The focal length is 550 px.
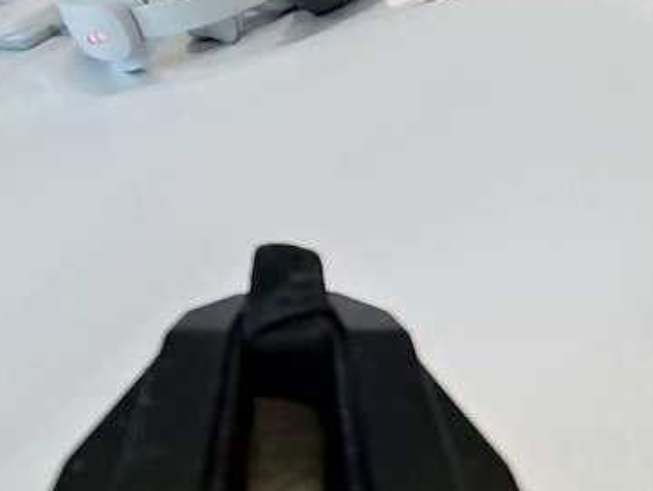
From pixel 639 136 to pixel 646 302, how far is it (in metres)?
0.12

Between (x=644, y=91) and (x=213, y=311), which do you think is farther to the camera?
(x=644, y=91)

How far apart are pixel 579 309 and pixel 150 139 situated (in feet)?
0.96

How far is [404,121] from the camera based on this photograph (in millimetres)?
364

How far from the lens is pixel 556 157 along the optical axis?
317mm

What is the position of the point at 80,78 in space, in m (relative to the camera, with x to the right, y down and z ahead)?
(-0.222, -0.150, 0.487)

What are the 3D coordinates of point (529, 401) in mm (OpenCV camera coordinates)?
(75, 58, 208)

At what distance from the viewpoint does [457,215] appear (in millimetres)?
291

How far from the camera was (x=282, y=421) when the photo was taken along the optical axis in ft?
0.26

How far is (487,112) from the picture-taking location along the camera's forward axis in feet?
1.18

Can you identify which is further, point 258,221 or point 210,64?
point 210,64

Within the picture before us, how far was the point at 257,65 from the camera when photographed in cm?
45.1

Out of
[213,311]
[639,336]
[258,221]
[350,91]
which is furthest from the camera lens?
[350,91]

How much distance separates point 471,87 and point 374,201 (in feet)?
0.43

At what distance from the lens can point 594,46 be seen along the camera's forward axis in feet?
1.32

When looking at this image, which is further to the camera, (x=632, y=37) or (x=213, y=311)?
(x=632, y=37)

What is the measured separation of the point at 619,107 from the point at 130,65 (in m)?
0.36

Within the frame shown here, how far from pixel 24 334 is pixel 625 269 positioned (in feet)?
0.92

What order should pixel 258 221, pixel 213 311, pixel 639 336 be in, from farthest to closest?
pixel 258 221 > pixel 639 336 > pixel 213 311

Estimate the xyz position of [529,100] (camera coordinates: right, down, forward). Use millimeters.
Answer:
(124, -89, 364)

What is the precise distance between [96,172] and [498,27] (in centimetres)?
31.5

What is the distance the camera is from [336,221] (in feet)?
0.98

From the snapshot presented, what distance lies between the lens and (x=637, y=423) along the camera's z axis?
199 mm
